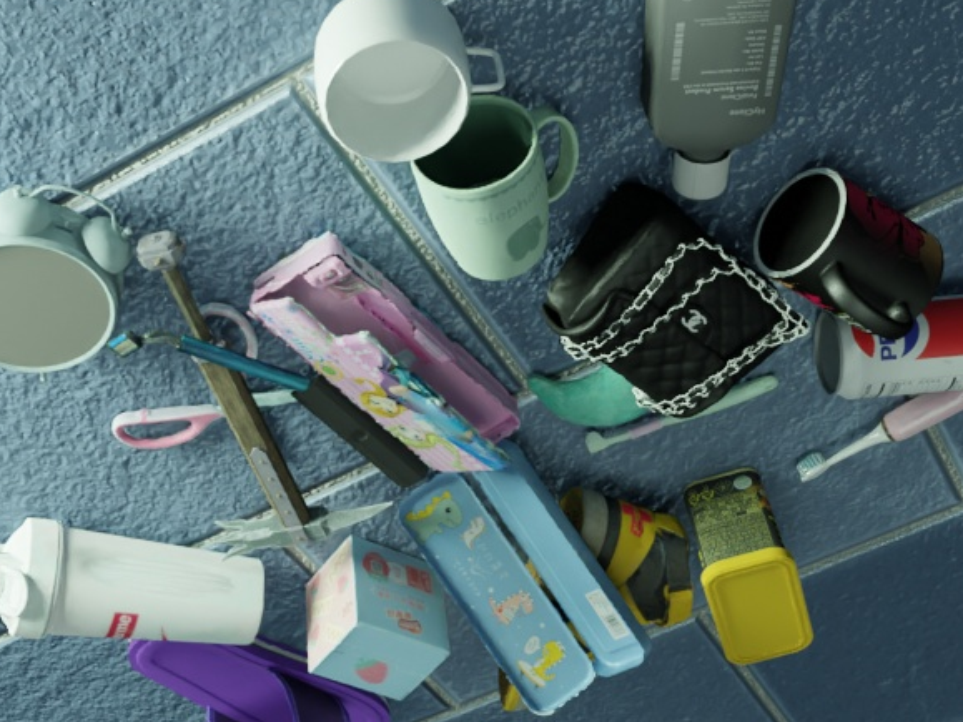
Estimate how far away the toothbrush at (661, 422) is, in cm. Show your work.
Edges: (585, 444), (778, 380)
True size across the view ≈ 15.8 cm
Size in the image = √((778 - 585)² + (444 - 380)²) = 203 px
Focal length ≈ 1530 px
Distance from the camera = focal length · true size / size in the image = 1530 · 15.8 / 203 = 119.1 cm
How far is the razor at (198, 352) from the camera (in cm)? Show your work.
Edges: (112, 339), (310, 381)
True size across the view ≈ 13.9 cm
Size in the image = √((310 - 112)² + (381 - 339)²) = 202 px
Distance from the camera = focal length · true size / size in the image = 1530 · 13.9 / 202 = 105.3 cm
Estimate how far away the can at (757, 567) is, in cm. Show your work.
Edges: (718, 474), (775, 658)
True size across the view ≈ 15.8 cm
Size in the image = √((775 - 718)² + (658 - 474)²) = 193 px
Distance from the camera = focal length · true size / size in the image = 1530 · 15.8 / 193 = 125.3 cm
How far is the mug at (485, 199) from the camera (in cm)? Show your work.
Edges: (494, 94), (494, 281)
True size across the view ≈ 12.2 cm
Size in the image = 281 - 94 = 187 px
Distance from the camera = focal length · true size / size in the image = 1530 · 12.2 / 187 = 99.8 cm
